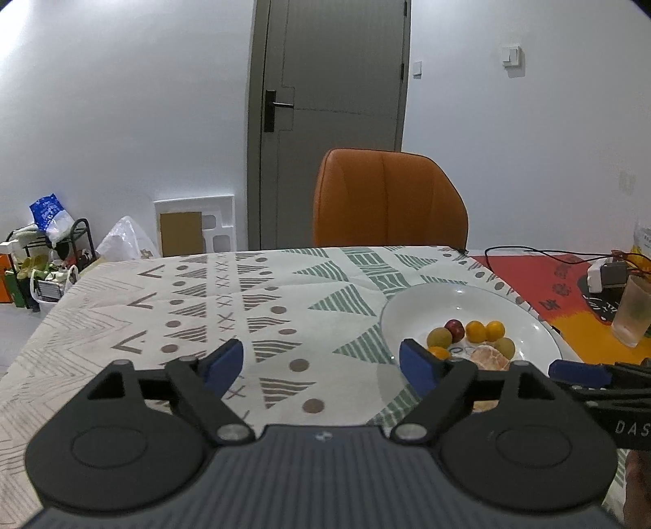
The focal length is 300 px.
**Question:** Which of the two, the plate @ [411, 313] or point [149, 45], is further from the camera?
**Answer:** Between point [149, 45] and the plate @ [411, 313], the one that lies farther from the camera is point [149, 45].

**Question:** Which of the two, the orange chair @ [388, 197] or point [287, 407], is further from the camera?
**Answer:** Between point [287, 407] and the orange chair @ [388, 197], the one that lies farther from the camera is the orange chair @ [388, 197].

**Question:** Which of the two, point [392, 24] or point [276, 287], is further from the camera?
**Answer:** Between point [276, 287] and point [392, 24], the one that lies farther from the camera is point [392, 24].

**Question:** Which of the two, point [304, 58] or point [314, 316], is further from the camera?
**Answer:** Between point [314, 316] and point [304, 58], the one that lies farther from the camera is point [304, 58].

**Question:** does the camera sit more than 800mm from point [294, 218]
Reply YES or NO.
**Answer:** YES

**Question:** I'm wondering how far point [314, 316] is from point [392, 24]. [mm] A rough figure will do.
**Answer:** The distance separating point [392, 24] and point [314, 316] is roughly 1825mm.

